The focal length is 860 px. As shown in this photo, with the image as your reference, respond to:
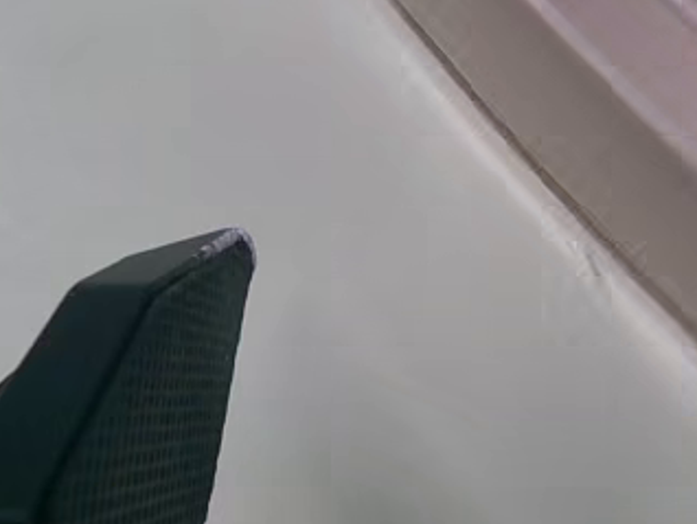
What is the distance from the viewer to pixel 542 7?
13.3 centimetres

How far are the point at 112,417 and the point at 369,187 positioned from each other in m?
0.107

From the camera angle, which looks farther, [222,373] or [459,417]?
[459,417]

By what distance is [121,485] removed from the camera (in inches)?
2.81

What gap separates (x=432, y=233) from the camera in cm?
16.8

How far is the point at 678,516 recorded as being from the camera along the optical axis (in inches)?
5.90

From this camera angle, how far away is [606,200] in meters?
0.160

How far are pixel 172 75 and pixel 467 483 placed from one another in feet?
0.323

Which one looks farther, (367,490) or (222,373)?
(367,490)

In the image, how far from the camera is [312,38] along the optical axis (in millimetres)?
181

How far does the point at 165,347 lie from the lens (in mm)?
80

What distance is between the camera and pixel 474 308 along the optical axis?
0.164 m

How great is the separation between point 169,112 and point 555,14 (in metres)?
0.081

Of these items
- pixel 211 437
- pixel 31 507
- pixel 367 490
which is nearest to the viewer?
pixel 31 507

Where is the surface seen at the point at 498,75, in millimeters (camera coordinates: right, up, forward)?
(29, 36, 164)

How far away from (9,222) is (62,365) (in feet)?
0.342

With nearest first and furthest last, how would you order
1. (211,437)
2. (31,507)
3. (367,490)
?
(31,507)
(211,437)
(367,490)

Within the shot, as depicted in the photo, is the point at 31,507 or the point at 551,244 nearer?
the point at 31,507

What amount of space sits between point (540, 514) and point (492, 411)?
19 mm

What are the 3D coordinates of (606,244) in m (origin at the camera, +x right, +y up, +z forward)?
(0.052, 0.003, 0.168)

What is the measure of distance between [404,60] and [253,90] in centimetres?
3.2

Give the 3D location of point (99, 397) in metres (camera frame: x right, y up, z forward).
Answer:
(-0.018, -0.010, 0.068)

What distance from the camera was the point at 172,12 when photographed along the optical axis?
0.598 feet
